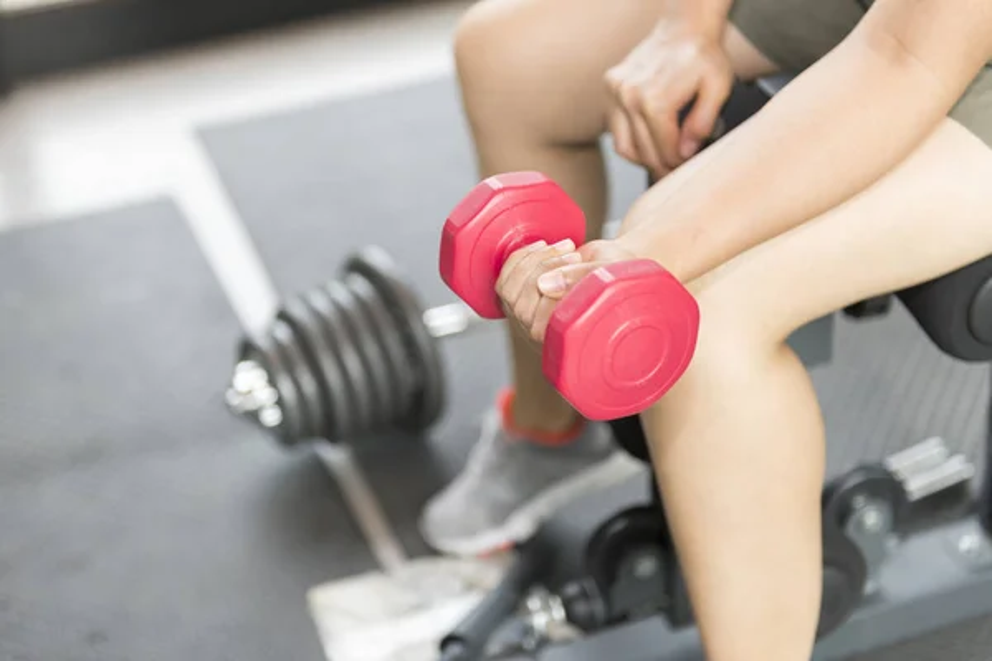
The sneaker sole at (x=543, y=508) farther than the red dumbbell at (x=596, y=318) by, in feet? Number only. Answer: 1.9
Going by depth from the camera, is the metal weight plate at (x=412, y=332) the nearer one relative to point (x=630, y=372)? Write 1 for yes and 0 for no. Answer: 0
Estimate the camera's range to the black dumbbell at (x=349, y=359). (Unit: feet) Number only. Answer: 6.5
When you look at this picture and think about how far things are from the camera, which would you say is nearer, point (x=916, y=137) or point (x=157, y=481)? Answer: point (x=916, y=137)
